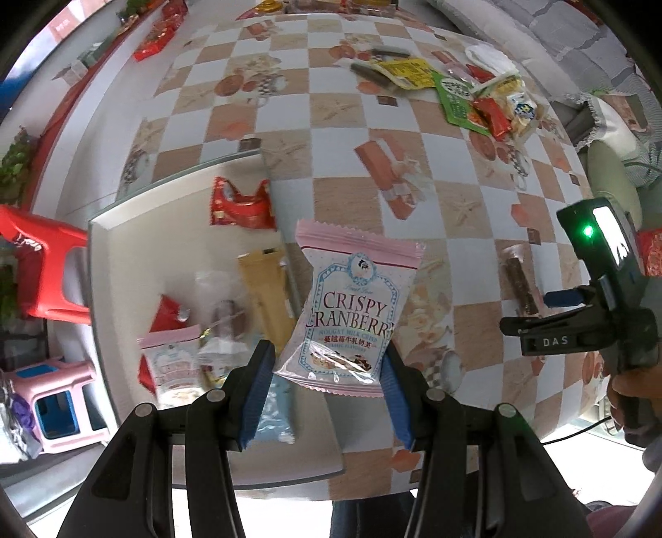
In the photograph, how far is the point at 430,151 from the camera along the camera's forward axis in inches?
9.59

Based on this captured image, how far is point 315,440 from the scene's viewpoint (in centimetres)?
19.7

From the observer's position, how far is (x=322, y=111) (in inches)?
9.75

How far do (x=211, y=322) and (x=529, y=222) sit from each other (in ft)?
1.213

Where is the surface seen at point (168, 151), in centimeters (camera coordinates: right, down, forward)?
(-19.0, -15.9, 23.6)

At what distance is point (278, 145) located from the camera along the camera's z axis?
0.240m

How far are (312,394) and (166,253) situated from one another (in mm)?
191

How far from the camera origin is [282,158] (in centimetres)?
23.8

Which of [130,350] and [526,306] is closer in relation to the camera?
[130,350]

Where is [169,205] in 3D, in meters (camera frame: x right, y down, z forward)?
(-0.164, -0.081, 0.222)

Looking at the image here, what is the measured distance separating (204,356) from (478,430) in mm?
199

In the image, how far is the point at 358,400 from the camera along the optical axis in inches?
8.23

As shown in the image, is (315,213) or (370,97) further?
(370,97)

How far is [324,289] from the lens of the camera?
0.104 m

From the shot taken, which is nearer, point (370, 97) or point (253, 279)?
point (253, 279)

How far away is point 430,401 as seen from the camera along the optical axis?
2.80 inches

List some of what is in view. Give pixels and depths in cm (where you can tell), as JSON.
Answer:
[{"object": "shallow white tray", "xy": [124, 232], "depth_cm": 21.5}, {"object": "clear-wrapped dark bar", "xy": [522, 286]}, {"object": "tan stick packet", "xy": [267, 298], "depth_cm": 19.8}, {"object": "pale blue packet", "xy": [273, 414], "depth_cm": 19.1}, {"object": "clear-wrapped brown sweet", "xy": [230, 319]}, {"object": "desk", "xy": [352, 137], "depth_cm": 24.3}]

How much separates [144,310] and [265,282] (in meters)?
0.134
